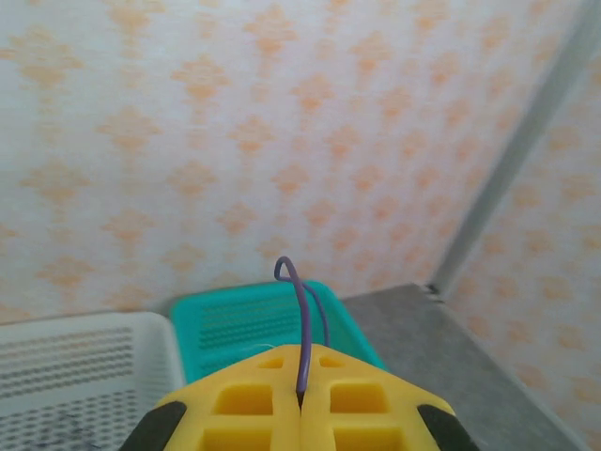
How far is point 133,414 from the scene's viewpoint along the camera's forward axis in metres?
0.479

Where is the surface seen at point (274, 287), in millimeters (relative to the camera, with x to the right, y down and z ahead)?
(-35, 98, 601)

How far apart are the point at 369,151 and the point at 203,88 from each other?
277 mm

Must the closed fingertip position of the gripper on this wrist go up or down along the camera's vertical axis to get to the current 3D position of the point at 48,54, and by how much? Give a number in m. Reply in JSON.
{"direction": "up", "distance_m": 0.187}

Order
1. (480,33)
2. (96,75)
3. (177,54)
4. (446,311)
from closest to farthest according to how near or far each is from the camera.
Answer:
(96,75) → (177,54) → (480,33) → (446,311)

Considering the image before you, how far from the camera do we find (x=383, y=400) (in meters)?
0.068

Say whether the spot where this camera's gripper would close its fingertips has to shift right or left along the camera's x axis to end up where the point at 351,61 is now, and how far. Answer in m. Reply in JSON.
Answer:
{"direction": "right", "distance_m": 0.070}

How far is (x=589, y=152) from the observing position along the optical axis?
0.641 m

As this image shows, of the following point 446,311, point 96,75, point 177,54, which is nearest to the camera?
point 96,75

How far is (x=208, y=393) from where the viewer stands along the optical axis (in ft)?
0.223

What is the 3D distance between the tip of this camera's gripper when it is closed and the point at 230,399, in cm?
2.5

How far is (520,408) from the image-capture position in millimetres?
647

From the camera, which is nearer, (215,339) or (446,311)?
(215,339)

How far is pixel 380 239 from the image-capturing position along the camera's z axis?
0.723 metres

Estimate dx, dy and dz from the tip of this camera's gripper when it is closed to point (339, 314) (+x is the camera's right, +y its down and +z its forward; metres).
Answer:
(0.068, 0.105, 0.493)

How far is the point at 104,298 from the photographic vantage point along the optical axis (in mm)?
498

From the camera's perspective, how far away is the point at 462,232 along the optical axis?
0.838 m

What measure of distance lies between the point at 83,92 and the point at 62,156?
7.1 centimetres

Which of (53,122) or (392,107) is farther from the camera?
(392,107)

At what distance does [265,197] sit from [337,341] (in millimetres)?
254

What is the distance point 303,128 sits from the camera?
0.493m

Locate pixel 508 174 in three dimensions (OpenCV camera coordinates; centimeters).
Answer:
(43.0, -10.5, 74.2)

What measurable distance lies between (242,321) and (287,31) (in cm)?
41.9

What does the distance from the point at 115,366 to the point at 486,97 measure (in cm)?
71.7

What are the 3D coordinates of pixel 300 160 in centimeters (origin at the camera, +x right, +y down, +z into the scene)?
(0.7, -9.3, 52.2)

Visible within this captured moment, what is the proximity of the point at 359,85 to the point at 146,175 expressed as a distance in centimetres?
29.7

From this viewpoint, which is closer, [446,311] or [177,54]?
[177,54]
